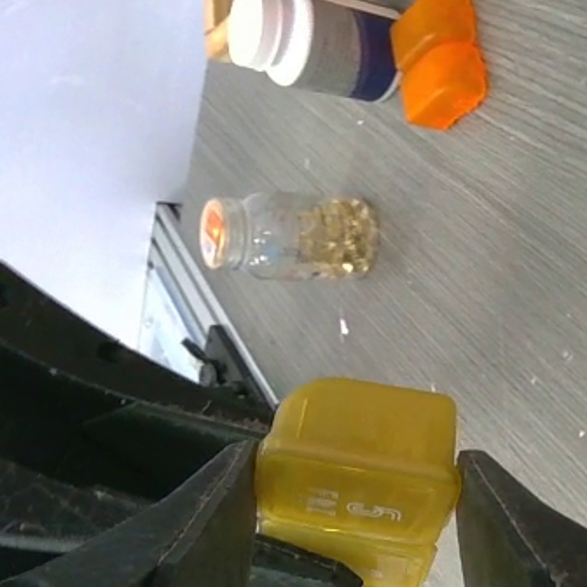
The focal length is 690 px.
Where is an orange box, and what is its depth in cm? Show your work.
Position in the image: (439, 62)
Opposite edges: (398, 67), (482, 51)
Size in pixels = sqrt((482 - 398)**2 + (67 - 51)**2) = 86 px
Real size ~ 4.3 cm
Distance = focal length * real size / size in pixels = 690 * 4.3 / 86 = 34.5 cm
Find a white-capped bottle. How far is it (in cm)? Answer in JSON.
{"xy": [317, 53], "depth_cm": 34.6}
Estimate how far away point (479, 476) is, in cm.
12.2
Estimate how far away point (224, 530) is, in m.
0.111
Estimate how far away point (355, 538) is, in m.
0.149
